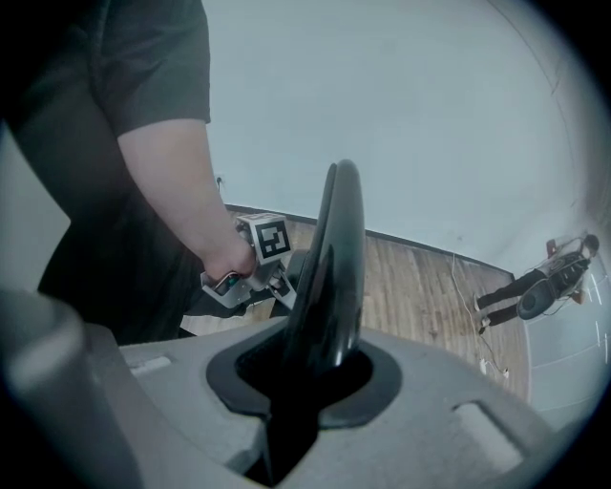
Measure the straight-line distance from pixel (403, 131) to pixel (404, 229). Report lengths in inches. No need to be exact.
~35 inches
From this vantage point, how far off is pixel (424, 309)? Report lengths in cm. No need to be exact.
~103 centimeters
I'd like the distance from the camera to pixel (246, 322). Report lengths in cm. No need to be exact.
~84 centimeters
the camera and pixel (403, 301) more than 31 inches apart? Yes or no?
yes
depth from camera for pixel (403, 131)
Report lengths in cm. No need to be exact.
~60 centimeters
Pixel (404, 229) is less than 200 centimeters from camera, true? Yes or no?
yes
